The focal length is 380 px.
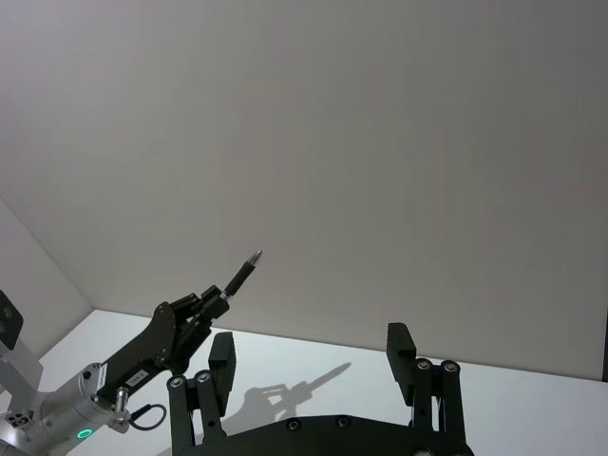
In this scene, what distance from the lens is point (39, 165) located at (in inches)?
24.31

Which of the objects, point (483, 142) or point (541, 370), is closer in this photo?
point (483, 142)

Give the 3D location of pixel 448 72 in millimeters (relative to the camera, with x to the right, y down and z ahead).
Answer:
(110, -117, 278)

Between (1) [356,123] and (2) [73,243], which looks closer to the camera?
(1) [356,123]

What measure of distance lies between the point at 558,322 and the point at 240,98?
1.275 feet

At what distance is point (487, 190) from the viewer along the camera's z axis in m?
0.320

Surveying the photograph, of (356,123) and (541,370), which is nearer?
(356,123)

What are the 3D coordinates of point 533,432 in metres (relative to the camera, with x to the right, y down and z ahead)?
(0.238, 0.210, 0.381)

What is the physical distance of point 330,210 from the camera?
415 millimetres

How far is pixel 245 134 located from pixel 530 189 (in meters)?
0.275

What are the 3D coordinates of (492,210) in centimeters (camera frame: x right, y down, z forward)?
(16.9, -1.6, 32.9)

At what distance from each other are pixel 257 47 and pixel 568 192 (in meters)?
0.286

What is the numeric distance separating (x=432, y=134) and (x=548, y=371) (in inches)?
12.19

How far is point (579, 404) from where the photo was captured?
386 mm

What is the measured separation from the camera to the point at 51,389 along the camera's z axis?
2.351 ft

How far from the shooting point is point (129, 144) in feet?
1.614

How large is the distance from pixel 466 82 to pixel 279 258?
1.034ft

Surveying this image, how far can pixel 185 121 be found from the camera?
0.427 meters

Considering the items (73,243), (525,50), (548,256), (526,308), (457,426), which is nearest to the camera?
(457,426)

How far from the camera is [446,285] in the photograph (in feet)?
1.330

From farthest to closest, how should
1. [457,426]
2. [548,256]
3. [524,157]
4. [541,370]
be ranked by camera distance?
[541,370]
[548,256]
[524,157]
[457,426]

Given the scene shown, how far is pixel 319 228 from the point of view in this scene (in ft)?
1.443

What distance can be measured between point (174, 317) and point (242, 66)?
0.256m
